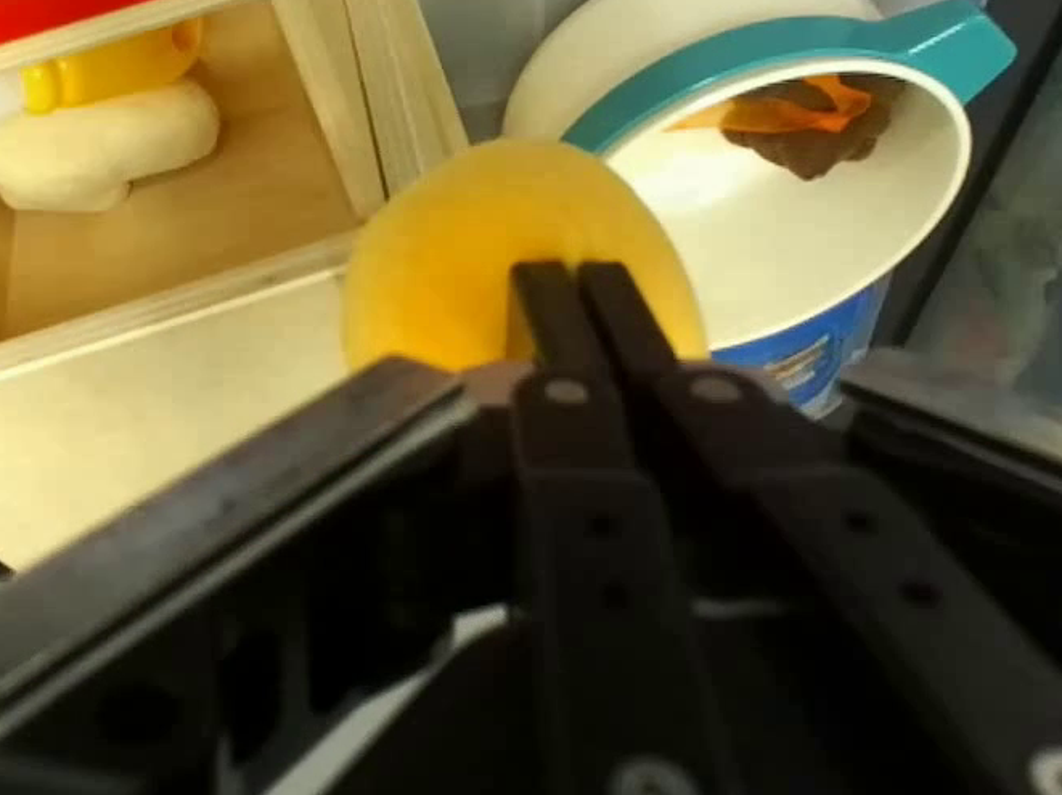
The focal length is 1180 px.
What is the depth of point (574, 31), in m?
0.338
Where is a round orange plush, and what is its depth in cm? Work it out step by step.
Location: (524, 201)
Edges: (351, 262), (670, 245)
Apparent size = √((670 - 351)² + (262 - 245)²) = 319 px
True size ≈ 4.9 cm
Distance from the camera = focal length · true size / apparent size = 1180 · 4.9 / 319 = 18.1 cm
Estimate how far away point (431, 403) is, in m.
0.121
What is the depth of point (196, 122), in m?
0.301
